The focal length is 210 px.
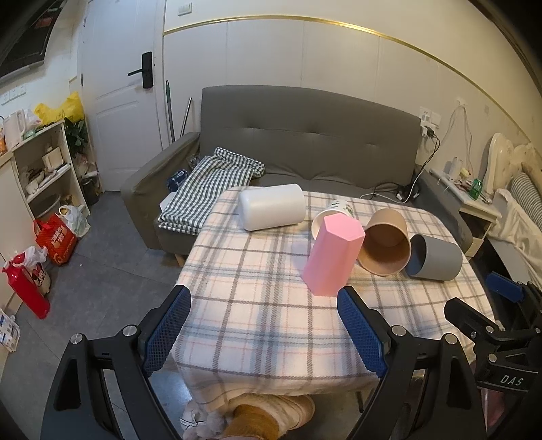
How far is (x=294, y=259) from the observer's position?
1.003ft

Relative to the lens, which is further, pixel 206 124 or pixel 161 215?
pixel 206 124

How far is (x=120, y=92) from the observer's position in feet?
3.01

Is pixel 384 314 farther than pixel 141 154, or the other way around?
pixel 141 154

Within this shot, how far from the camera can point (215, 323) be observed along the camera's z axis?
0.22 m

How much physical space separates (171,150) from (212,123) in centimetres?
25.3

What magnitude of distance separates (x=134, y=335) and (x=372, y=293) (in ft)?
0.94

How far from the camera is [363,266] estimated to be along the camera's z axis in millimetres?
292

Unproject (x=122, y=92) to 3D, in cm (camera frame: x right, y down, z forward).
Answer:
(-93.7, -92.6, 91.7)

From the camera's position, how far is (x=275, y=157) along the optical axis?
3.173 feet

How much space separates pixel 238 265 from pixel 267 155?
2.612ft

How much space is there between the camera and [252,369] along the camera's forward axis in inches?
7.09

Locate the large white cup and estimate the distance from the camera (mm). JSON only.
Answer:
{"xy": [272, 206], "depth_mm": 320}

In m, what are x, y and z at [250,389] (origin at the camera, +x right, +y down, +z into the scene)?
(-0.014, 0.182, 0.188)

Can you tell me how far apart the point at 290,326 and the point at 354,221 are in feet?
0.47

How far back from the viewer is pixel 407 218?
409mm

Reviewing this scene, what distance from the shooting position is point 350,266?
0.23 metres

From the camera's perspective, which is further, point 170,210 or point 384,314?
point 170,210
